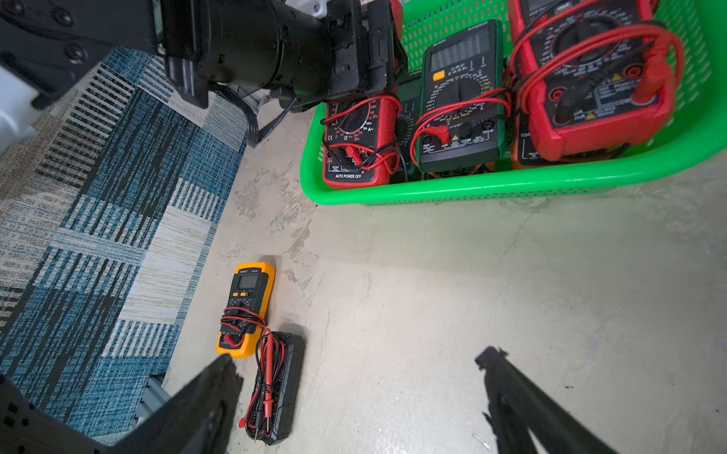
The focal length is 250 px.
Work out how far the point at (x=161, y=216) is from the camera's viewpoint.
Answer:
I'd say 0.618 m.
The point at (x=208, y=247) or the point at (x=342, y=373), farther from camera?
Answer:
The point at (x=208, y=247) is farther.
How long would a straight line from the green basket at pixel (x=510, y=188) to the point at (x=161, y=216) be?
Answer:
I get 0.729 m.
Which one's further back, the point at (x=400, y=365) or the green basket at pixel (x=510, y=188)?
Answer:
The point at (x=400, y=365) is the farther one.
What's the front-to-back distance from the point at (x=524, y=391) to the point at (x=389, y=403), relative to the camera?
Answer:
Looks like 0.205 m.
